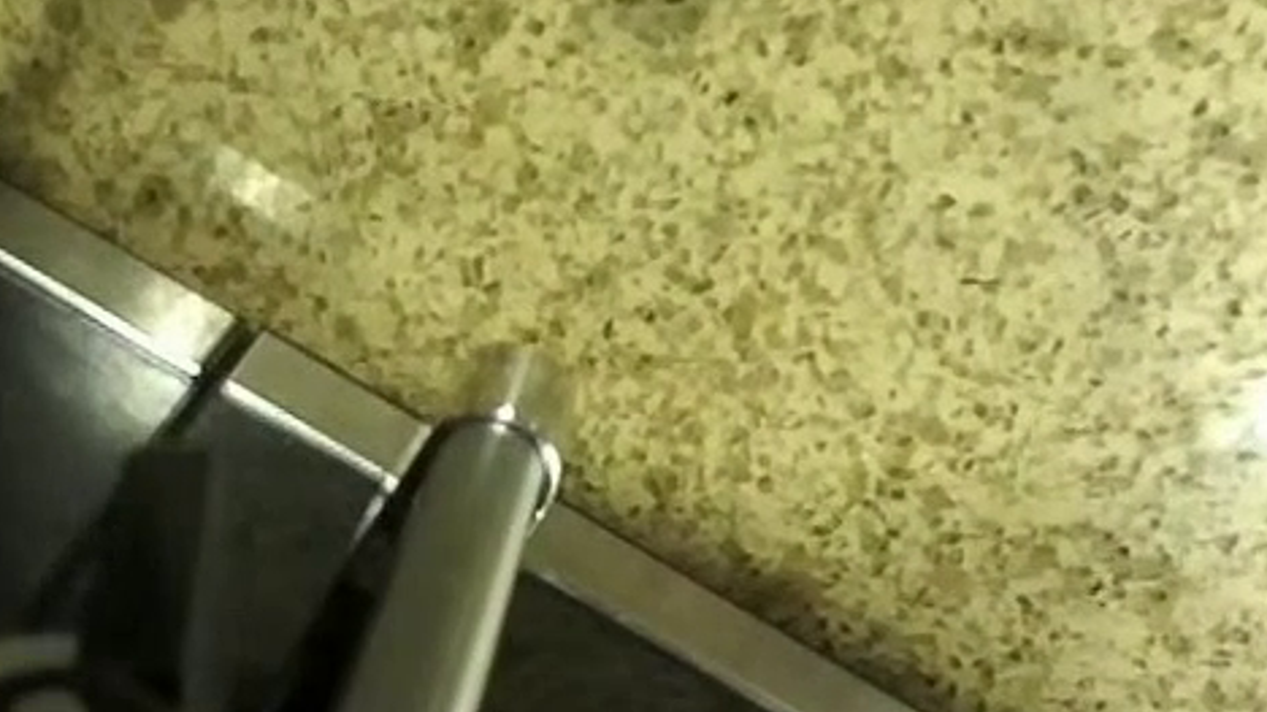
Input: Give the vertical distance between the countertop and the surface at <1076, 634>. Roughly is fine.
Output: 0 cm
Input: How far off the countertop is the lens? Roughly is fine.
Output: 35 cm
